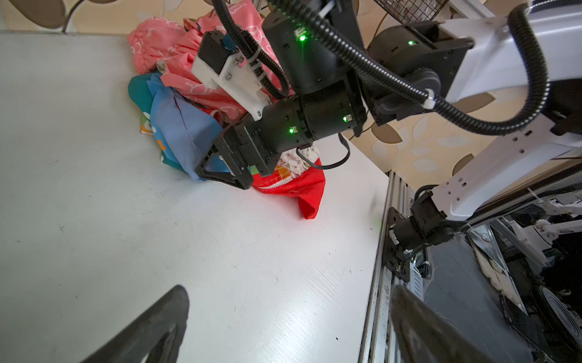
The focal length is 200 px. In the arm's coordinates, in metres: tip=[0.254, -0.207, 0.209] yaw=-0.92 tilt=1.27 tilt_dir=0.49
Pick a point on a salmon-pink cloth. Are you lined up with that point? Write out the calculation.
Salmon-pink cloth: at (166, 40)
Where the gripper would land, going straight down: (206, 351)
Error right in the image ≈ -0.189 m
Error up in the image ≈ 0.384 m
Image right, in the arm's axes = (cos(yaw), sin(yaw)) = (cos(-0.92), sin(-0.92)) = (0.606, -0.796)
Image up, in the arm's axes = (-sin(yaw), cos(yaw)) = (0.796, 0.606)
Move = error right × image right + error up × image up = -0.189 × (0.606, -0.796) + 0.384 × (0.796, 0.606) = (0.191, 0.383) m
New position = tip + move = (0.254, -0.207) + (0.191, 0.383) = (0.445, 0.176) m
Distance to move = √(0.191² + 0.383²) = 0.428 m
Lined up (within 0.02 m)? 0.428 ≥ 0.02, so no
